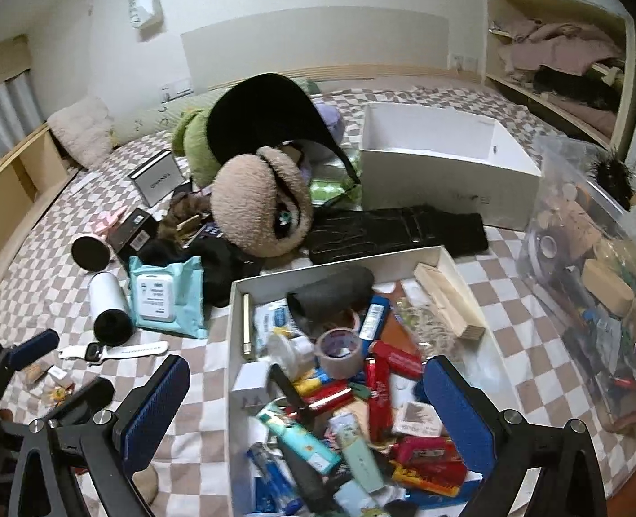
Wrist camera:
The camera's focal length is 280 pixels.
Q: How far does the camera sit from point (460, 442)?
[1] 72 mm
[2] 33 mm
[3] 15 mm
A: 1
Q: Distance, point (252, 212) to point (377, 274)?
[1] 177 mm
[2] 314 mm
[3] 100 mm
[4] 557 mm
A: 1
Q: Which one is more distant from the lens: point (256, 127) or point (354, 275)?
[1] point (256, 127)
[2] point (354, 275)
A: 1
Q: Along the viewing direction, how far away is point (424, 237)?
[1] 375 mm
[2] 233 mm
[3] 978 mm
[4] 606 mm
A: 1
Q: If I drew a straight line from point (424, 237) to point (256, 127), how long would it be?
[1] 201 mm
[2] 140 mm
[3] 290 mm
A: 3
Q: Point (377, 274) is how far from the camera?
[1] 341 mm
[2] 230 mm
[3] 104 mm
[4] 155 mm
A: 1
Q: How far does point (460, 442) sit from point (354, 275)?
[1] 1544 mm
[2] 247 mm
[3] 455 mm
[4] 838 mm
A: 2
